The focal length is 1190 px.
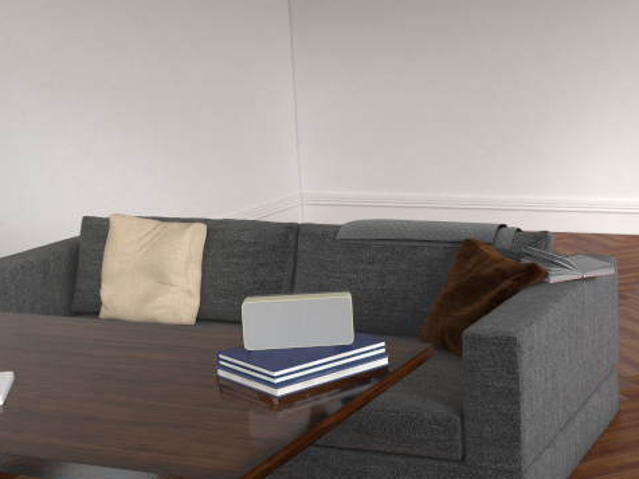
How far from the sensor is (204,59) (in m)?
8.36

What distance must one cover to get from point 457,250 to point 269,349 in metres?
1.76

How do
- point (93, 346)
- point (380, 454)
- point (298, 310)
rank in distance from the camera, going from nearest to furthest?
point (298, 310) → point (93, 346) → point (380, 454)

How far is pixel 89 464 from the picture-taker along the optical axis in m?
2.49

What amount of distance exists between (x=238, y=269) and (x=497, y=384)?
1701 millimetres

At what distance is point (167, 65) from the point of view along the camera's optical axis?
7981mm

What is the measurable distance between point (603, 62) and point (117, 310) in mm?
4466

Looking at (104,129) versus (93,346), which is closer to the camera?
(93,346)

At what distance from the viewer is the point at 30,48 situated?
686 centimetres

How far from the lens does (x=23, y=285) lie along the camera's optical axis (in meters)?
5.26

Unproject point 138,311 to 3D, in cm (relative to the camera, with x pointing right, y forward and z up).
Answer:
(-75, 513, -30)

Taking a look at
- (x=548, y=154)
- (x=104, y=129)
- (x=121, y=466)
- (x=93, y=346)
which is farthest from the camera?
(x=548, y=154)

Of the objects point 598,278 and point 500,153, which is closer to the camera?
point 598,278

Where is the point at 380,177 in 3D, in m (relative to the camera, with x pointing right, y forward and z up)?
(0.48, 9.26, 0.48)

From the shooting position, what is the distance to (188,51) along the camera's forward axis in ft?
26.9

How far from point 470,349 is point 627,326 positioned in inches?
100

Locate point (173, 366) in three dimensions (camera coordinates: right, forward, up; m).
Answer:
(-0.37, 3.14, -0.33)

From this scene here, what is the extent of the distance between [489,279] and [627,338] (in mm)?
1759

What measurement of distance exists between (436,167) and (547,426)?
5259 millimetres

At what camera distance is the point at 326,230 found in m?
4.95

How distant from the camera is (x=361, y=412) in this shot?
12.9 ft

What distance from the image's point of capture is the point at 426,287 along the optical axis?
466 centimetres

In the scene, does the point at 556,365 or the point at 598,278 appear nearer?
the point at 556,365
